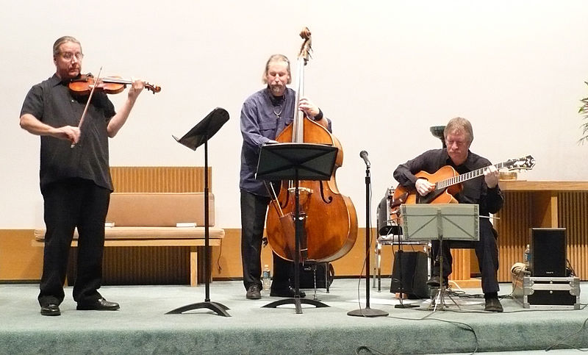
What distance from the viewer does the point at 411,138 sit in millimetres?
6895

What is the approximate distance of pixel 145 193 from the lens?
6371 millimetres

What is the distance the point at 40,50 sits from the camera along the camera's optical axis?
652 cm

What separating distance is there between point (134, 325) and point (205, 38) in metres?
3.69

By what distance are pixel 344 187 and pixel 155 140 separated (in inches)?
71.7

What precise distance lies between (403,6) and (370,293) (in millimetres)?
2964

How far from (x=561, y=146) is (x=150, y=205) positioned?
13.1 ft

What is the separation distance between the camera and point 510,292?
217 inches

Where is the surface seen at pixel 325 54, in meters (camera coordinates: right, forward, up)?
(0.30, 6.81, 1.17)

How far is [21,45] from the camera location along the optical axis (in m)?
6.50

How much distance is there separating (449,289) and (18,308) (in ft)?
9.15

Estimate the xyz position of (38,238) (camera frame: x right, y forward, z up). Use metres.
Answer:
(-2.13, 5.96, -0.51)

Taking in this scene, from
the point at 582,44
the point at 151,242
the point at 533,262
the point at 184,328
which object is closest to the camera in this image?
the point at 184,328

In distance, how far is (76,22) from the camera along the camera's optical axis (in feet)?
21.5

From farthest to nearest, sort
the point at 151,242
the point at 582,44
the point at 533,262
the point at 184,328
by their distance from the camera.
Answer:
the point at 582,44 > the point at 151,242 > the point at 533,262 > the point at 184,328

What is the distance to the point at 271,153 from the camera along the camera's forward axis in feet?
12.8

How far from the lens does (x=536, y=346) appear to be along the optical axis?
3809mm

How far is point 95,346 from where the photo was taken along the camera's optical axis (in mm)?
3471

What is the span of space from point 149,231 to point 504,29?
12.9ft

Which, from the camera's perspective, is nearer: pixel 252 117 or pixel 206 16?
pixel 252 117

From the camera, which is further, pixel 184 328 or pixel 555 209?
pixel 555 209

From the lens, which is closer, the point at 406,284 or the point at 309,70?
the point at 406,284

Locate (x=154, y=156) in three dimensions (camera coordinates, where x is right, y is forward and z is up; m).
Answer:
(-1.29, 6.61, 0.19)
